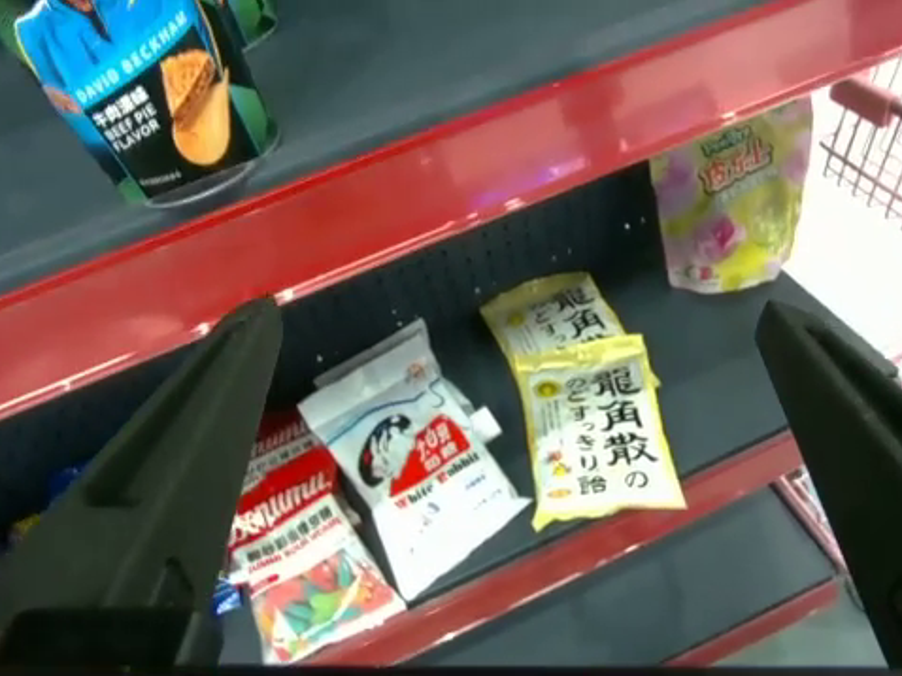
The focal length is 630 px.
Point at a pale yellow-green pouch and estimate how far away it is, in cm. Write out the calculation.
Pixel: (604, 474)
Edge pixels: (529, 440), (660, 420)
Apparent size = √((660 − 529)² + (440 − 420)²) = 133 px
Physical size ≈ 12.2 cm
Depth = focal length × physical size / apparent size = 630 × 12.2 / 133 = 57.8 cm
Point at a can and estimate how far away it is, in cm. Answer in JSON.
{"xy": [134, 61], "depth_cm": 19.6}
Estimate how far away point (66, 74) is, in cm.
19.5
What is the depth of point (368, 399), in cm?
62.3
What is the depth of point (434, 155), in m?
0.238
